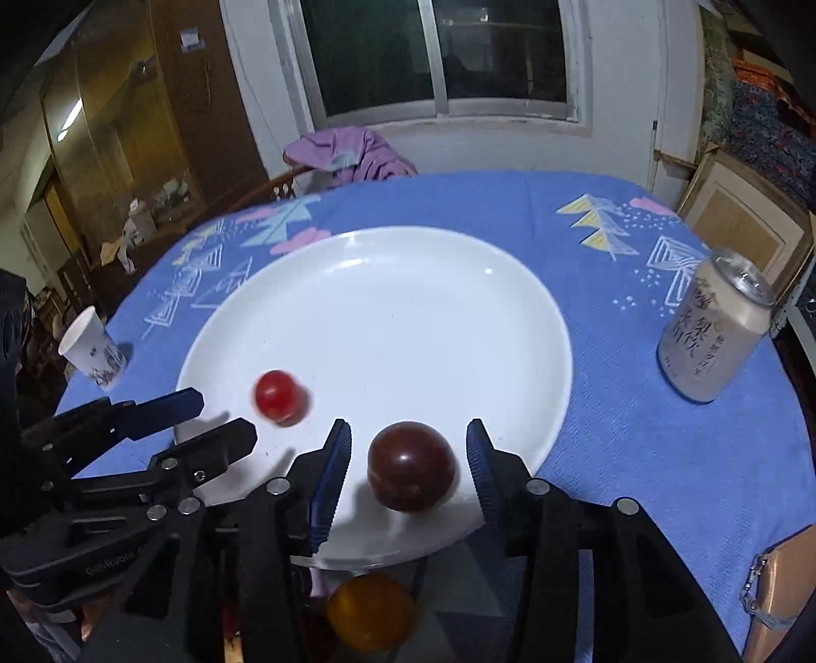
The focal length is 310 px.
Query: For a 8 centimeters opening, is the larger dark maroon round fruit narrow enough?
Result: Yes.
Query: depth from camera for the larger dark maroon round fruit
Answer in centimeters.
Result: 11.8 centimeters.
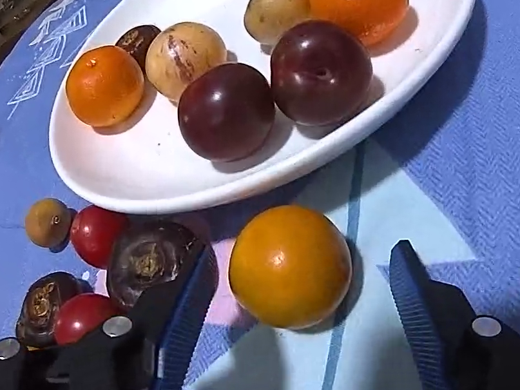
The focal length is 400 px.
Query: depth from camera for the loose orange fruit
Answer in centimeters.
Result: 10.4 centimeters.
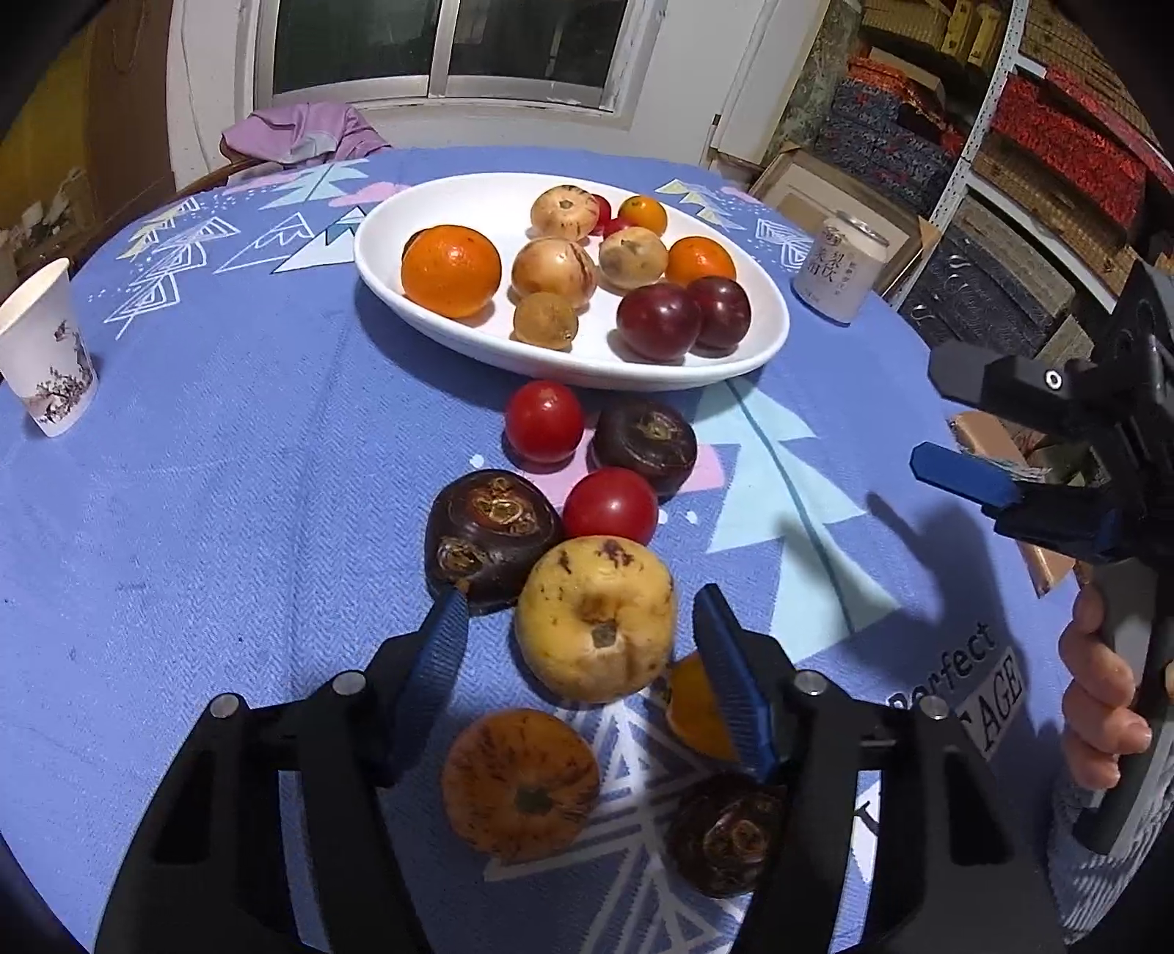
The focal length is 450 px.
Query: depth from camera for the dark chestnut-like fruit at [489, 538]
Answer in centimeters.
Result: 12.7 centimeters.
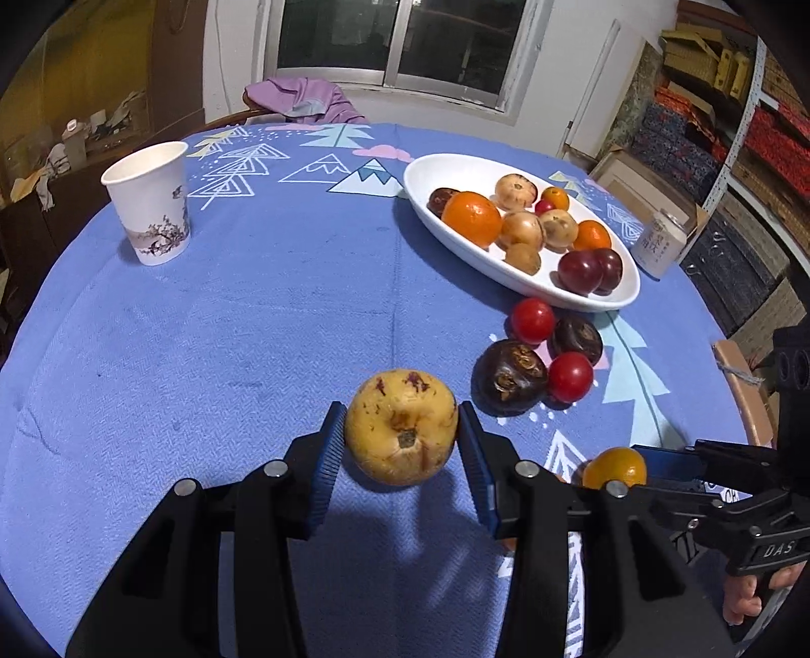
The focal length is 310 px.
Query: depth from camera for the cloth
Answer in centimeters.
Result: 17.0 centimeters.
